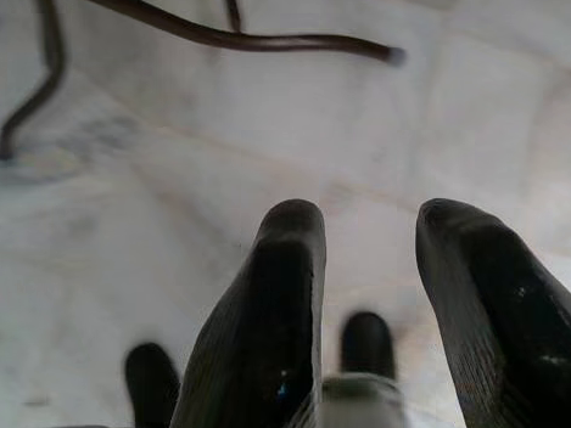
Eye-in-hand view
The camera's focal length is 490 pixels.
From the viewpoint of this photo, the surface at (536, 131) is 63.3 centimeters away.
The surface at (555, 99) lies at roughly 63.6 centimeters from the camera.
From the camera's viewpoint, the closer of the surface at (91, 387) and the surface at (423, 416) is the surface at (423, 416).
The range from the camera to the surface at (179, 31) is 53.8 centimeters.
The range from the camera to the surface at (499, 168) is 63.6 centimeters.
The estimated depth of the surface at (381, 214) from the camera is 65.6 centimeters.
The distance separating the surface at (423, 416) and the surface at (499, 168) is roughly 33.1 centimeters.
